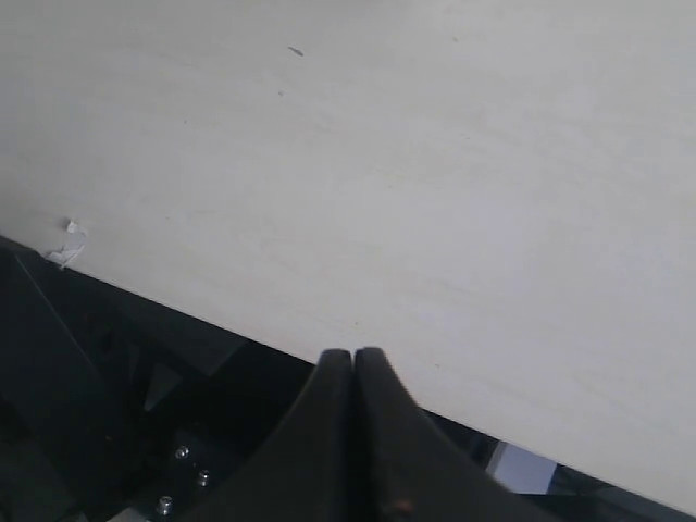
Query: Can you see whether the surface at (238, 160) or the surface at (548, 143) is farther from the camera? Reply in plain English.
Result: Of the surface at (238, 160) and the surface at (548, 143), the one with the larger depth is the surface at (238, 160).
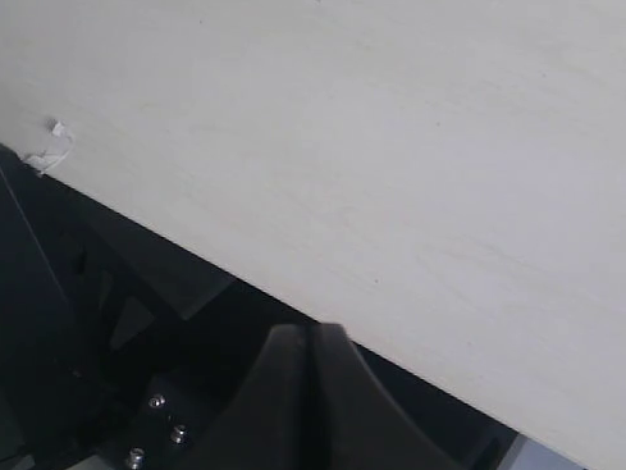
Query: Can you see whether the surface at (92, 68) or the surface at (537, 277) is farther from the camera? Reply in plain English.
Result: Of the surface at (92, 68) and the surface at (537, 277), the one with the larger depth is the surface at (92, 68).
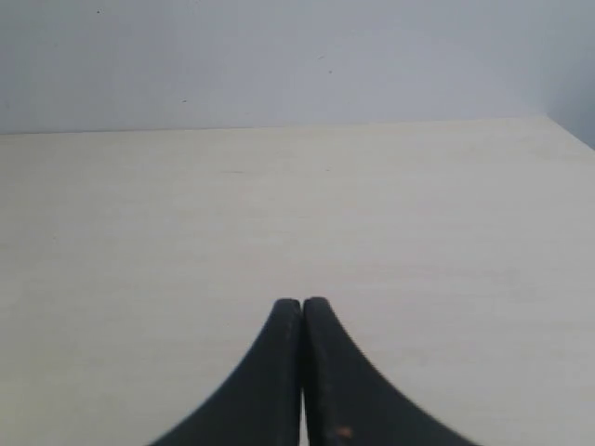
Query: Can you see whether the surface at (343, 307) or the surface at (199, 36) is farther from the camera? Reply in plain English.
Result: Of the surface at (343, 307) and the surface at (199, 36), the one with the larger depth is the surface at (199, 36).
